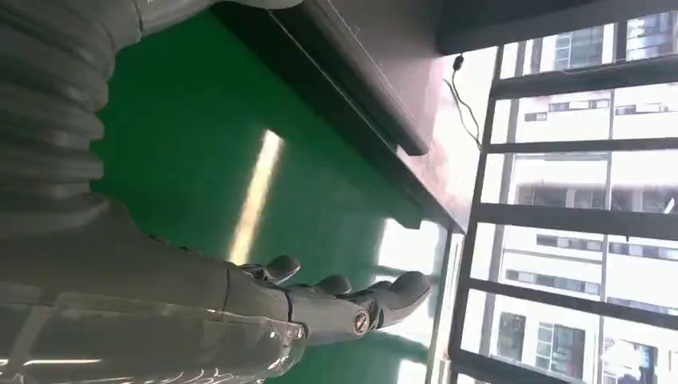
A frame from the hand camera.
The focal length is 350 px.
**Question:** Is the surface at (632, 134) set back farther from the camera than the surface at (179, 79)?
**Answer:** Yes

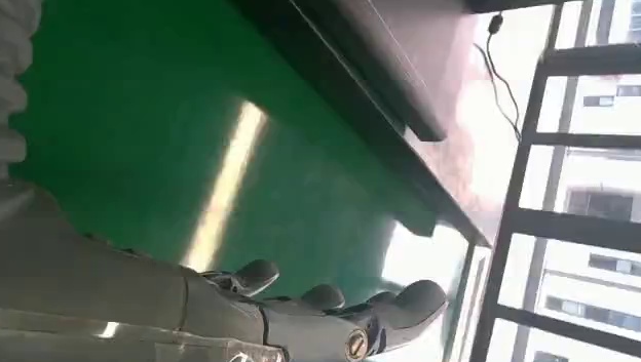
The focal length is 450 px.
**Question:** Is the surface at (342, 216) set back farther from the camera than the surface at (576, 137)?
**Answer:** No

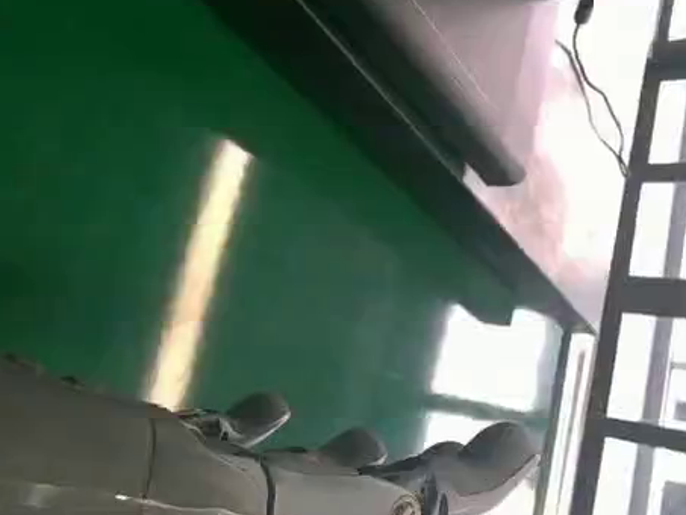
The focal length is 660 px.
**Question:** Is the surface at (671, 224) set back farther from the camera than the surface at (350, 226)?
**Answer:** Yes

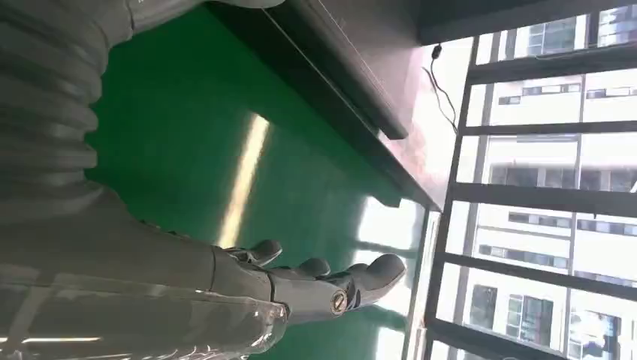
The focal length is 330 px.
**Question:** Is the surface at (396, 112) set back farther from the camera than the surface at (182, 123)?
**Answer:** Yes

